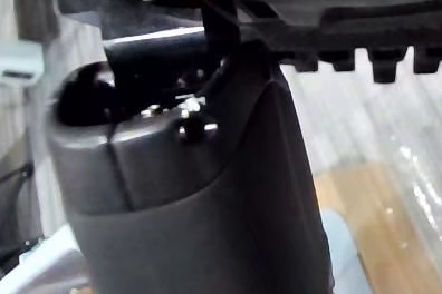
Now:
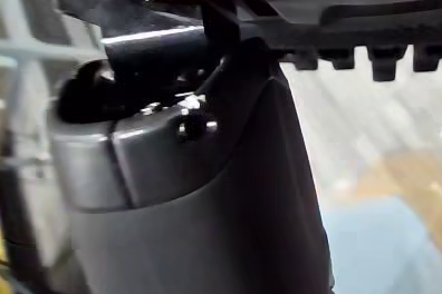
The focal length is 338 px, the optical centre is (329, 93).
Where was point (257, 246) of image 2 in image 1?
on the gripper
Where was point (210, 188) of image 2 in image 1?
on the gripper
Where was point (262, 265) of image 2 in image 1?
on the gripper
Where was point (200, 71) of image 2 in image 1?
on the gripper
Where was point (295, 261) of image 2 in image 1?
on the gripper
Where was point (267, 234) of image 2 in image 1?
on the gripper
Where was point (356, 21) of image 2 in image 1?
on the gripper
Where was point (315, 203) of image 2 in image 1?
on the gripper
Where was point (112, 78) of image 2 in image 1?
on the gripper
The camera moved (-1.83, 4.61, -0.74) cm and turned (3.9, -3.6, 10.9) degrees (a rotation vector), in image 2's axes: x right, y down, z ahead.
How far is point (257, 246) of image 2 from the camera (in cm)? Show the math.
In image 1: it moves with the camera, so can't triangulate
Depth by eye ≈ 6.3 cm
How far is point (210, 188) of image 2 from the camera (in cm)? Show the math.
In image 1: it moves with the camera, so can't triangulate
Depth by eye ≈ 5.5 cm
